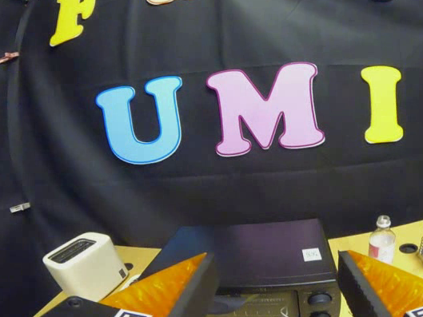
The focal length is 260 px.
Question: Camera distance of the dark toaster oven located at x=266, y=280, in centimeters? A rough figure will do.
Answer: Roughly 34cm from the viewpoint.

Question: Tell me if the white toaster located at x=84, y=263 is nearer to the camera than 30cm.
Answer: no

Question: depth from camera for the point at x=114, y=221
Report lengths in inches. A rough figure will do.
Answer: 36in, roughly.

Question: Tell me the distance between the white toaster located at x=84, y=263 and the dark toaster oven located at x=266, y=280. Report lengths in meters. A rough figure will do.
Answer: 0.45m or so.

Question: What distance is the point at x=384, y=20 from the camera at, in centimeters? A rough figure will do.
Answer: Around 70cm.

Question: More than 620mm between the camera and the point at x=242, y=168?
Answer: yes

